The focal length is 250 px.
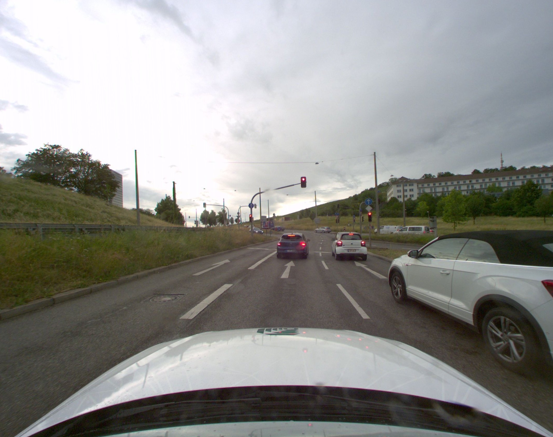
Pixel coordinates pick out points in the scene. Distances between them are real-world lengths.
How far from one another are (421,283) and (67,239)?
10.4m

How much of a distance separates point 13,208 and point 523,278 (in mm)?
32753

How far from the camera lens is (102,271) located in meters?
7.66

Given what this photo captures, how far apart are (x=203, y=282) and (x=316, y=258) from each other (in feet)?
28.0

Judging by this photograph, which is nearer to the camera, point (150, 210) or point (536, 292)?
point (536, 292)

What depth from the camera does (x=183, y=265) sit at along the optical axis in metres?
11.4

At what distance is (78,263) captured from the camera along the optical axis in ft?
25.0

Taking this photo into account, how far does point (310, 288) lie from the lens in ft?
22.3

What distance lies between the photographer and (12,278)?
18.3ft

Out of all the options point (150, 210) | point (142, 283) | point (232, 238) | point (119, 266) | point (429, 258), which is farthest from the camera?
point (150, 210)

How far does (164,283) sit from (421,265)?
6.72 metres

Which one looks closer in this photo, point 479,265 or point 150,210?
point 479,265

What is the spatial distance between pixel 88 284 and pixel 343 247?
36.0 ft

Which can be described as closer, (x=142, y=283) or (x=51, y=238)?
(x=142, y=283)

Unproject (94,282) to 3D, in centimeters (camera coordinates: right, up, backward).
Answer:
(-511, -178, -696)

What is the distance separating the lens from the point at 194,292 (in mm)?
6448

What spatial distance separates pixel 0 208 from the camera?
2151 centimetres

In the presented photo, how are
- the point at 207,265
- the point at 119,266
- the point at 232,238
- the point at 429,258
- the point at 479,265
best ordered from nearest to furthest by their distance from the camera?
the point at 479,265 < the point at 429,258 < the point at 119,266 < the point at 207,265 < the point at 232,238

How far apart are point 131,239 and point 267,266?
6126mm

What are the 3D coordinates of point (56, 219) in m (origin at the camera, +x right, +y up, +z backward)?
(-21.68, -0.13, -24.65)

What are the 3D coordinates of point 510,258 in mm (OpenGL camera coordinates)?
(2680, -455, -2898)

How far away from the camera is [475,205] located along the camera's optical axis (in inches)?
2210

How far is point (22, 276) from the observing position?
18.6ft
